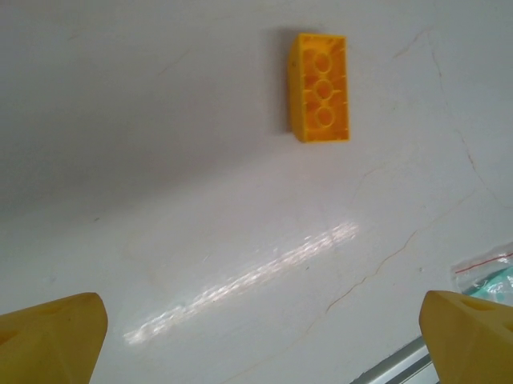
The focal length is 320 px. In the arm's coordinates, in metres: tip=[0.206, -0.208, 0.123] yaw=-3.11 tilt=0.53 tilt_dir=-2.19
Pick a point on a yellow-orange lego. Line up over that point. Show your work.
Yellow-orange lego: at (317, 80)
Going straight down, the gripper lands at: (204, 243)
Offset right in the picture ≈ 0.066 m
Offset up in the picture ≈ 0.098 m
Picture right, in the arm's axes = (cos(yaw), sin(yaw)) = (cos(-3.11), sin(-3.11)) = (-1.000, -0.032)
Picture up, in the arm's axes = (-sin(yaw), cos(yaw)) = (0.032, -1.000)
Move = offset right · picture right + offset up · picture up = 0.066 · (-1.000, -0.032) + 0.098 · (0.032, -1.000) = (-0.063, -0.100) m
Target = tip + move = (0.206, -0.208) + (-0.063, -0.100) = (0.143, -0.308) m
Distance to move = √((-0.063)² + (-0.100)²) = 0.118 m
Lined up to begin with (within 0.02 m)? 0.118 ≥ 0.02, so no
